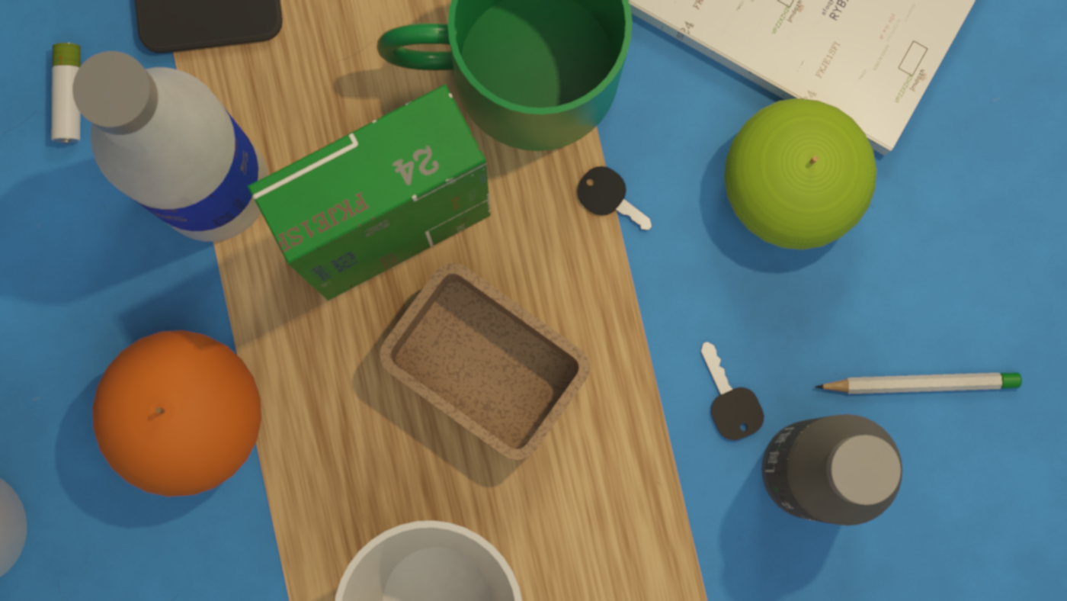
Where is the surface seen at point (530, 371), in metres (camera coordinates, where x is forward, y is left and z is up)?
(0.904, 0.002, -0.037)

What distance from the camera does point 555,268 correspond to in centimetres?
91.2

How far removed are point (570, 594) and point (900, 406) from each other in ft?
0.642

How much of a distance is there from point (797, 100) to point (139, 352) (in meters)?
0.345

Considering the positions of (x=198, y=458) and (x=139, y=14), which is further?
(x=139, y=14)

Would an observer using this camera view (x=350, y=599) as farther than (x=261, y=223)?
No

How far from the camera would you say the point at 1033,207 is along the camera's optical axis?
91.9cm

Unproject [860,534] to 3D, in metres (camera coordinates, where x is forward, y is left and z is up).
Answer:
(0.902, -0.168, -0.120)

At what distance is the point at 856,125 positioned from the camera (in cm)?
86.9

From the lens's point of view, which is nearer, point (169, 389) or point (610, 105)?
point (169, 389)

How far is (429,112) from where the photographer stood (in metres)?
0.750

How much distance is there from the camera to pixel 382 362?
86.5 centimetres

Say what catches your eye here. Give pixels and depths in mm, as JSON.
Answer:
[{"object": "bottle", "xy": [169, 146], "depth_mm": 739}, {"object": "tray", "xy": [485, 361], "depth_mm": 904}]

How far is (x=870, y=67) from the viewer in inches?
35.71

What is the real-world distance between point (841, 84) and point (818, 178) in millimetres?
80

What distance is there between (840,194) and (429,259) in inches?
8.39

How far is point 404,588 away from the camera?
0.891 metres

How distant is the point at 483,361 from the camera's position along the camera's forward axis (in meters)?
0.904
